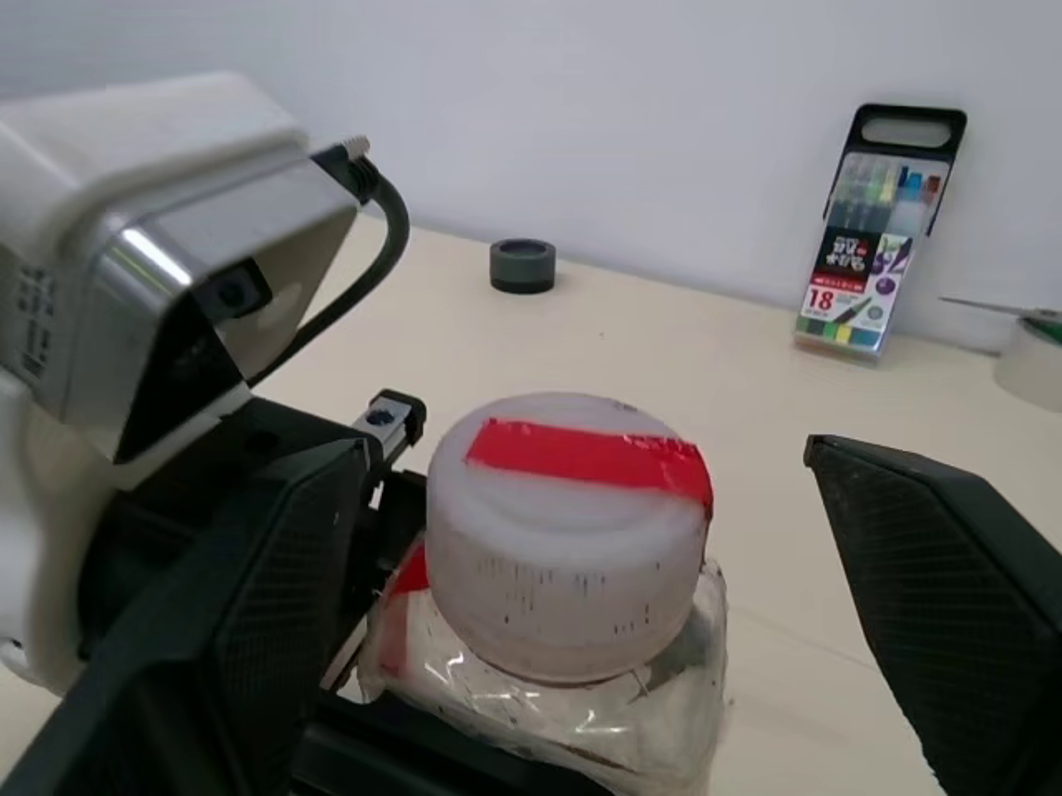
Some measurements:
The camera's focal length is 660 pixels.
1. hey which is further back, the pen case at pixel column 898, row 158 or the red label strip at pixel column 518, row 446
pen case
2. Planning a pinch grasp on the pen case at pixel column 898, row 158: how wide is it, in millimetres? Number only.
80
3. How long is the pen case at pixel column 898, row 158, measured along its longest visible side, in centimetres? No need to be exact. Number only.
21
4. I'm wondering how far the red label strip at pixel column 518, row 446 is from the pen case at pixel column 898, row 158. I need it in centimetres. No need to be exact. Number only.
59
